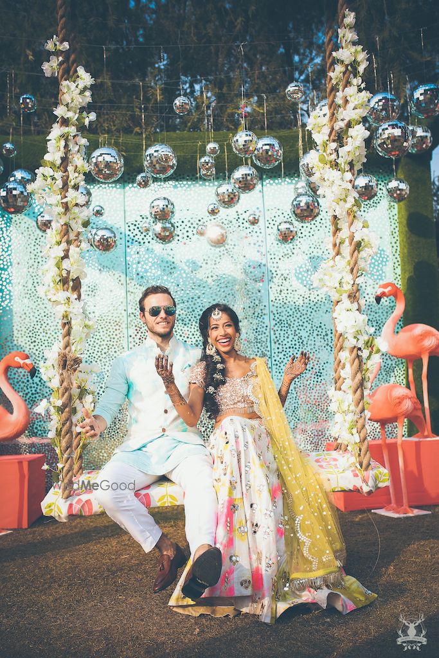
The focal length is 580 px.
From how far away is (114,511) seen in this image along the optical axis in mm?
3148

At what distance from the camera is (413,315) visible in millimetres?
6824

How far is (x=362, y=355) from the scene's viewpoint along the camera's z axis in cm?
342

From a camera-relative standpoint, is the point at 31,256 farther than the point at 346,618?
Yes

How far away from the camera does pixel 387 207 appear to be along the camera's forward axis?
7117mm

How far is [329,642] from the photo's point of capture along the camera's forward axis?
257 centimetres

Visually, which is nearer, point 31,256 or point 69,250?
point 69,250

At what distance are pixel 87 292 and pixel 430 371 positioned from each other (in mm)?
4166

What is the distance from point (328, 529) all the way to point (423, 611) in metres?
0.59

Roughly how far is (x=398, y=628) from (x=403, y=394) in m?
2.58

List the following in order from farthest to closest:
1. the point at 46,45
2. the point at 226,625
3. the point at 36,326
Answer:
the point at 36,326
the point at 46,45
the point at 226,625

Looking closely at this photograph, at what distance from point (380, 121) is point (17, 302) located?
179 inches

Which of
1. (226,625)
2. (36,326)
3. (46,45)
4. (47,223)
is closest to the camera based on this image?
(226,625)

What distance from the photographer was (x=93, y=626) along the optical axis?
2.90 metres

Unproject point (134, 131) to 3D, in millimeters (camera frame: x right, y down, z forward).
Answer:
(-1148, -2674, 7895)

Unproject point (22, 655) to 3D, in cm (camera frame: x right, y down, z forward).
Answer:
(-87, 144, 256)

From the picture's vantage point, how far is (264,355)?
7203 millimetres

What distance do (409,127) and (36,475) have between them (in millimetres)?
4389

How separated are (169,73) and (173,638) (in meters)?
7.34

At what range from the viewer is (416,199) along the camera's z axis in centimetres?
689

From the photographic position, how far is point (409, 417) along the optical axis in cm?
522

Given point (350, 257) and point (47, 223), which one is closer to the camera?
point (350, 257)

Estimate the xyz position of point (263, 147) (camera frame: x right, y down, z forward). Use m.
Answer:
(0.37, -1.50, 4.83)
